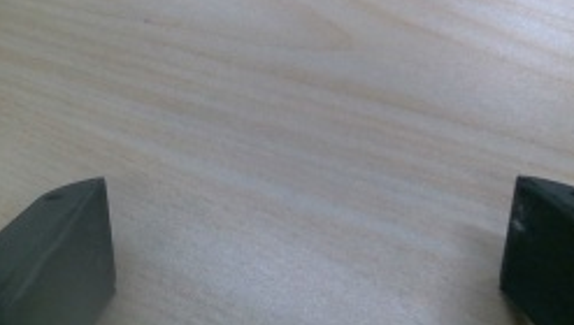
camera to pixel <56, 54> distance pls 15.3 cm
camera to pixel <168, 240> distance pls 12.6 cm
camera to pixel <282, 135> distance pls 14.0 cm
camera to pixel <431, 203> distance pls 13.1 cm
